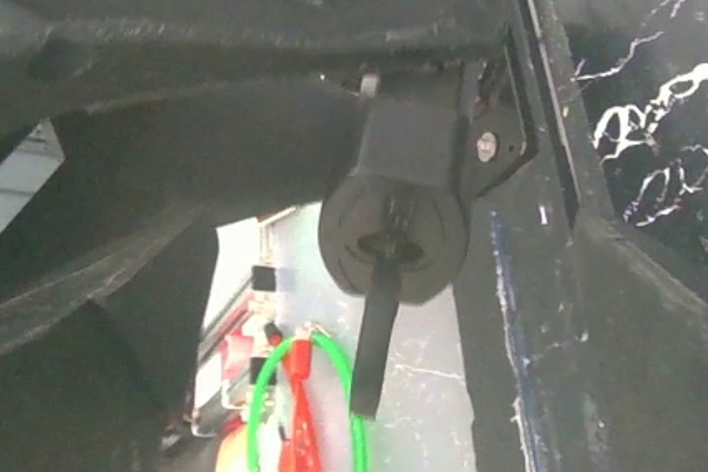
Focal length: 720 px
gap fingertips the key at (393,231) ... 0.018 m
